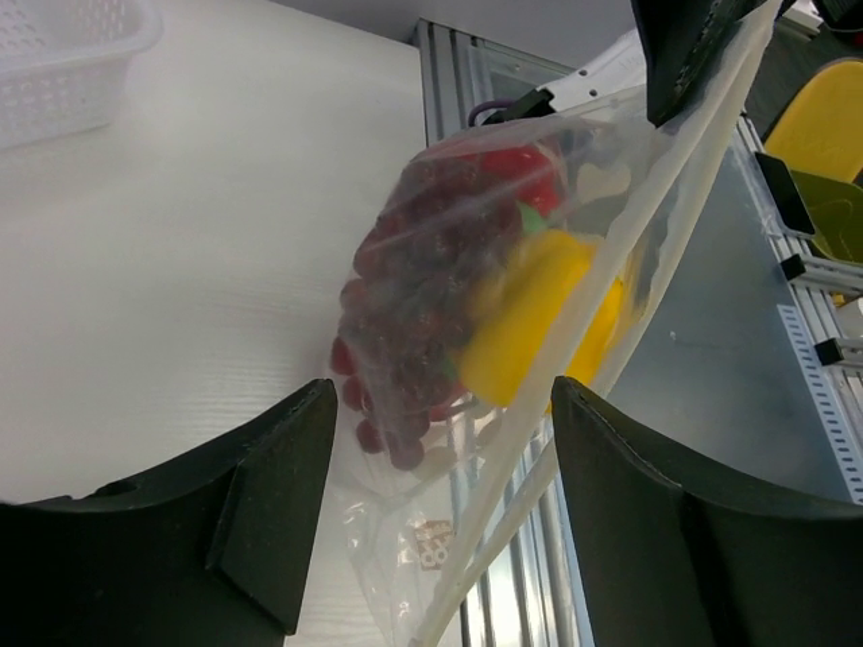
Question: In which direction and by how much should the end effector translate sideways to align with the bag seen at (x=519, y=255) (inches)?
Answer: About 1.3 in right, I think.

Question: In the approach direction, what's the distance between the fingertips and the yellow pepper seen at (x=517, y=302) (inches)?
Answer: Approximately 2.8 in.

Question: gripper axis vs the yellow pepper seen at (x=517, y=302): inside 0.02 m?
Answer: no

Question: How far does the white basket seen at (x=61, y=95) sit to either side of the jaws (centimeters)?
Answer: 26.0 cm left or so.

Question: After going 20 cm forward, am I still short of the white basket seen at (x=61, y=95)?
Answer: yes

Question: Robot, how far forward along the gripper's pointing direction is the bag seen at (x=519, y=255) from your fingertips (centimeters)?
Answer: Roughly 8.8 cm.

